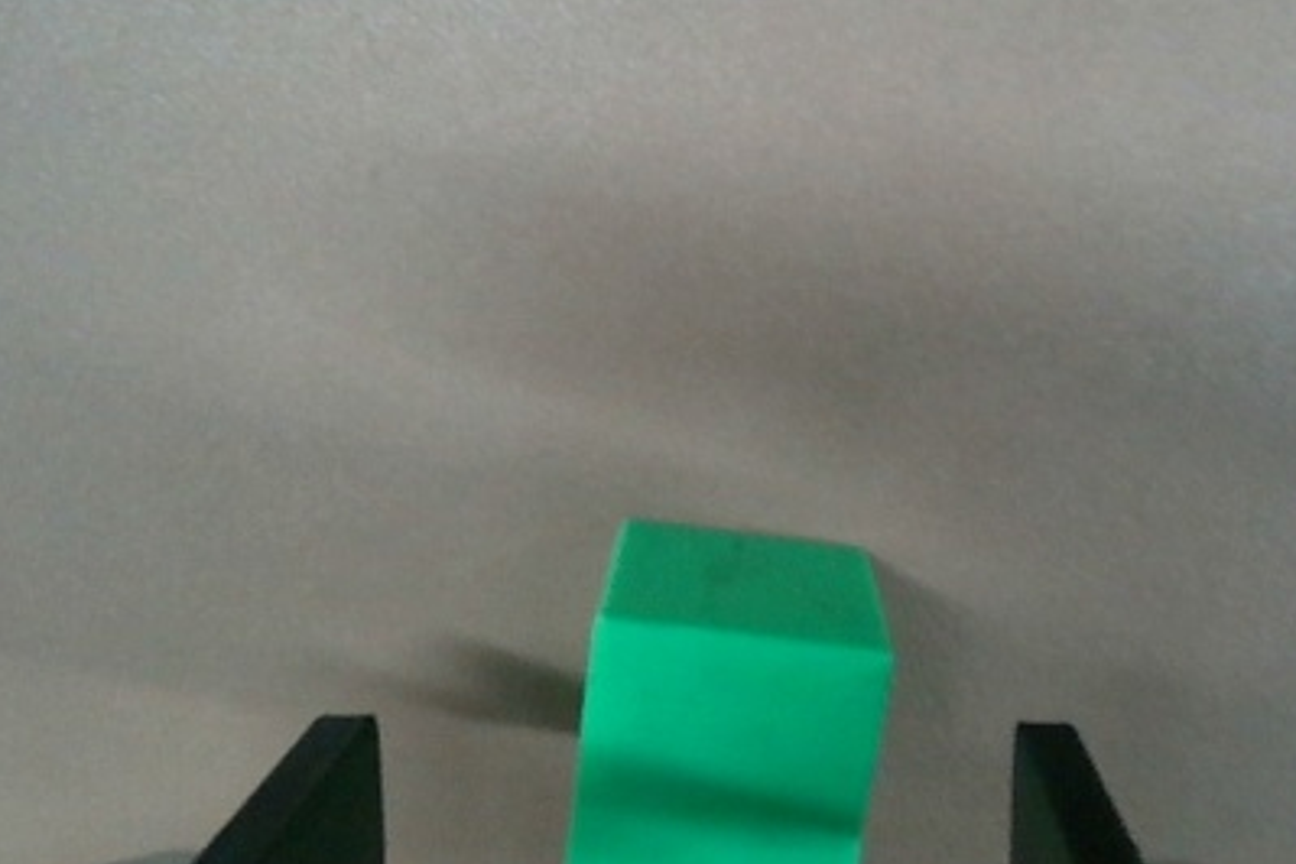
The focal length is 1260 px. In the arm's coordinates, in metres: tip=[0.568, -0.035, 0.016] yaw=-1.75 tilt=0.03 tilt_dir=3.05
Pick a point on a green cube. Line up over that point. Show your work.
Green cube: at (729, 719)
Where the gripper would land: (697, 817)
Error right in the image ≈ 0.006 m
Error up in the image ≈ 0.024 m
Image right, in the arm's axes = (cos(yaw), sin(yaw)) = (cos(-1.75), sin(-1.75)) = (-0.178, -0.984)
Image up, in the arm's axes = (-sin(yaw), cos(yaw)) = (0.984, -0.178)
Move = error right × image right + error up × image up = 0.006 × (-0.178, -0.984) + 0.024 × (0.984, -0.178) = (0.023, -0.010) m
Goal = tip + move = (0.568, -0.035) + (0.023, -0.010) = (0.591, -0.045) m
Distance to move = √(0.023² + (-0.010)²) = 0.025 m
Already lined up (within 0.02 m)? 0.025 ≥ 0.02, so no
